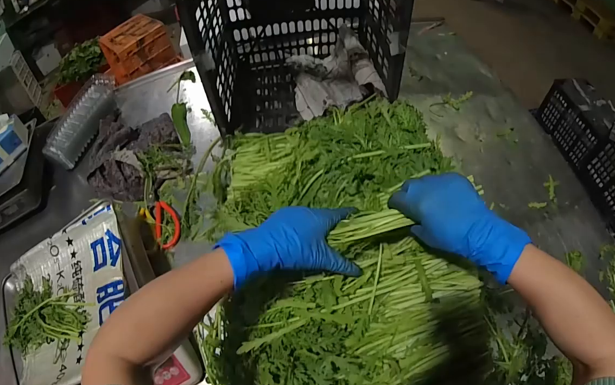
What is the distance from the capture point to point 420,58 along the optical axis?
2.796 ft

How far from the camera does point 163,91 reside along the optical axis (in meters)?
0.844

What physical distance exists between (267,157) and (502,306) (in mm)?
480

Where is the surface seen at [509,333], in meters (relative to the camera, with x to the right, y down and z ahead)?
(0.338, 0.234, 0.449)

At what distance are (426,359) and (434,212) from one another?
185 mm

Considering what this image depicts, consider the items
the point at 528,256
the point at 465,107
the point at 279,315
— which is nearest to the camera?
the point at 528,256

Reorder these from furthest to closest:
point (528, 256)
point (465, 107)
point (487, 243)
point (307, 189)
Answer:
point (465, 107) → point (307, 189) → point (487, 243) → point (528, 256)

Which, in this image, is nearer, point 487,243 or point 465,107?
point 487,243

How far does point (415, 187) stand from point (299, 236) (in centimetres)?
13.0

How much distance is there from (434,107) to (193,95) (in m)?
0.603

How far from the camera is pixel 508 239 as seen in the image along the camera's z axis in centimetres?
27.1

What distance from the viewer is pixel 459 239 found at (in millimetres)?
299

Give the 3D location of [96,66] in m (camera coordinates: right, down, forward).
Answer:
(-1.469, -0.892, 1.857)

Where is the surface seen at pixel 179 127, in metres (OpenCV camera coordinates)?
(-0.311, -0.160, 0.757)

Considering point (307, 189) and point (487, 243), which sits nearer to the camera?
point (487, 243)

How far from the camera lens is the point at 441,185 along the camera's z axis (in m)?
0.321

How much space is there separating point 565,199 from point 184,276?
75.3 cm

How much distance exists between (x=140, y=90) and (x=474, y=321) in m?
0.978

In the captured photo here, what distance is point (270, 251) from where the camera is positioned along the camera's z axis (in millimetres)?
318

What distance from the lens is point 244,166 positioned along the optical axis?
55.4 centimetres

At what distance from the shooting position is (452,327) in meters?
0.363

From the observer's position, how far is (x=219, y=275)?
28.5cm
